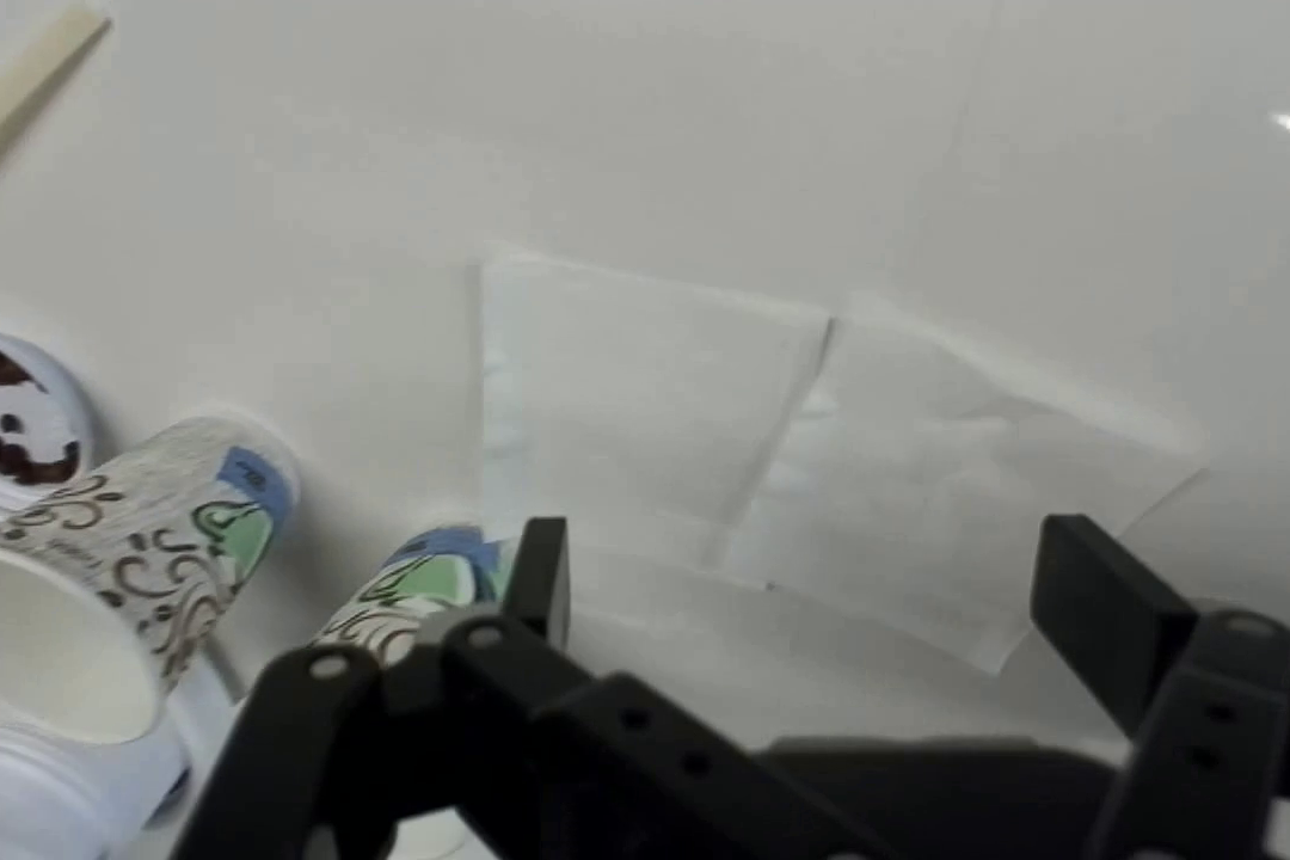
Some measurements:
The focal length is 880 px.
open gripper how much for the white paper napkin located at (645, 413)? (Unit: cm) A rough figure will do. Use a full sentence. A gripper closing on the white paper napkin located at (645, 413) needs an opening of about 11cm.
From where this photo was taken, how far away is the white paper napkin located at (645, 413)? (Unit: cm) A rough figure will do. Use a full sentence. The camera sees the white paper napkin located at (645, 413) at a depth of 33cm.
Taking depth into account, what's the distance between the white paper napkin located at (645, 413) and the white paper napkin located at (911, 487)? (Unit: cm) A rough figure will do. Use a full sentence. A string stretched from the white paper napkin located at (645, 413) to the white paper napkin located at (911, 487) would measure 10cm.
